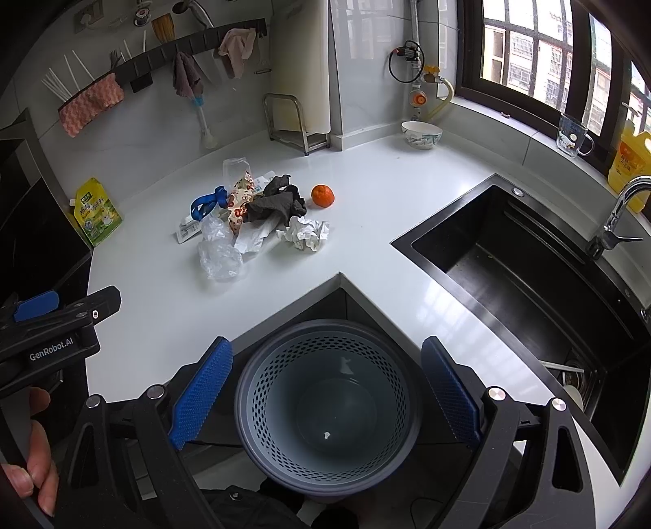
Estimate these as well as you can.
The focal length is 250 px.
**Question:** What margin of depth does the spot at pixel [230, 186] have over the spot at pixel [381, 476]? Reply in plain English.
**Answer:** The spot at pixel [230, 186] is farther from the camera than the spot at pixel [381, 476] by 239 mm.

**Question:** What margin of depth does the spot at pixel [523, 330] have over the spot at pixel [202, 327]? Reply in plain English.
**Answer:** The spot at pixel [523, 330] is farther from the camera than the spot at pixel [202, 327] by 143 mm.

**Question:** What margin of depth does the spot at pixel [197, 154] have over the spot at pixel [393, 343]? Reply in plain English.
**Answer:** The spot at pixel [197, 154] is farther from the camera than the spot at pixel [393, 343] by 268 mm.

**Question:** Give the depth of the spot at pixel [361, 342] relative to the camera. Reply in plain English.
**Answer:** The image puts the spot at pixel [361, 342] at a depth of 389 mm.

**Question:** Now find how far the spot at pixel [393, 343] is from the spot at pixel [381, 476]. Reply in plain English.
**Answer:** Measured in 3D, the distance from the spot at pixel [381, 476] to the spot at pixel [393, 343] is 194 mm.

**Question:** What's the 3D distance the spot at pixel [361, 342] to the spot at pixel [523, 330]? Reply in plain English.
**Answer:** The estimated distance from the spot at pixel [523, 330] to the spot at pixel [361, 342] is 427 mm.

